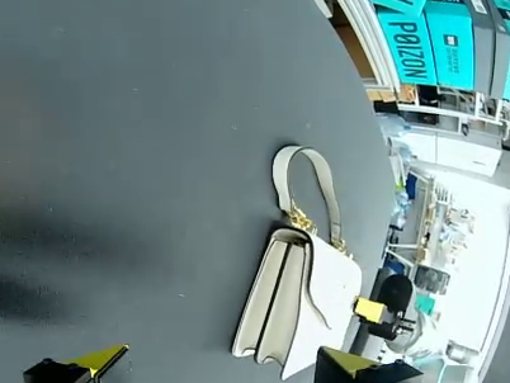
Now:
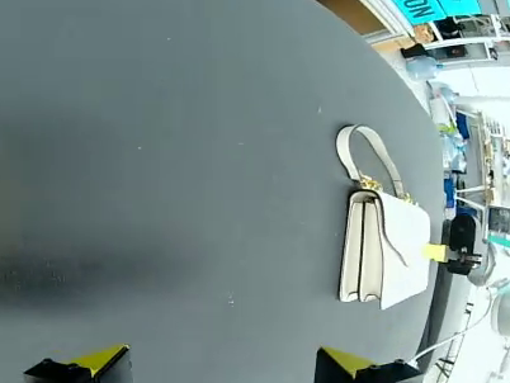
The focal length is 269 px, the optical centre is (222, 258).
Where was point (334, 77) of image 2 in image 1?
[324, 101]
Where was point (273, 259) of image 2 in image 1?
[229, 258]
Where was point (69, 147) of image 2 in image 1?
[58, 62]
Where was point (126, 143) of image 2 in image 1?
[119, 81]
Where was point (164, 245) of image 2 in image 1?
[123, 209]
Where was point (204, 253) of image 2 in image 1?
[163, 231]
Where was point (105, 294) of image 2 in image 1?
[40, 252]
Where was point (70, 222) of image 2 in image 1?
[25, 148]
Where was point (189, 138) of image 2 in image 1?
[183, 102]
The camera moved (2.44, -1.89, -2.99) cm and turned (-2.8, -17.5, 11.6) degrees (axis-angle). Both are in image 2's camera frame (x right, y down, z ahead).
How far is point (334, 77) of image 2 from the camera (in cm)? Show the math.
Same point in image 1: (324, 101)
Lens distortion: too large to triangulate
Depth ≈ 25.1 cm
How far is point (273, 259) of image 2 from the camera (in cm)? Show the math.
Same point in image 1: (229, 258)
Lens distortion: small
Without the rotation = (229, 258) rotated by (2.8, 17.5, -11.6) degrees = (313, 234)
Disparity in x = 313 - 273 = 40 px
Pixels from centre = 313 - 222 = 91 px
Depth = (focal length * move right - pixels from centre * move ahead) / disparity = (269 * 2.44 - 91 * (-2.99)) / 40 = (656.36 - (-272.09)) / 40 = 928.45 / 40 = 23.2 cm
